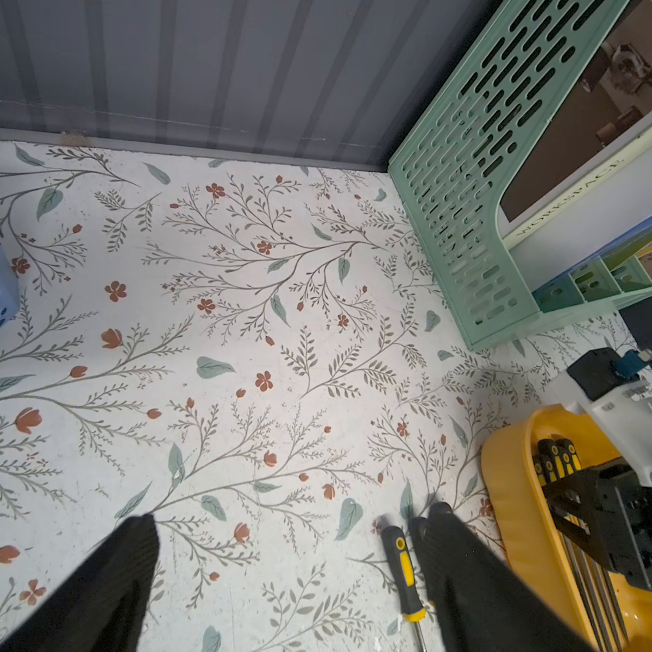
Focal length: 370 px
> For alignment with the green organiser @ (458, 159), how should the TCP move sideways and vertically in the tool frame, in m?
0.184 to the right; 0.060 up
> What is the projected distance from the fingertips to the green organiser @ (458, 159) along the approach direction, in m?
0.359
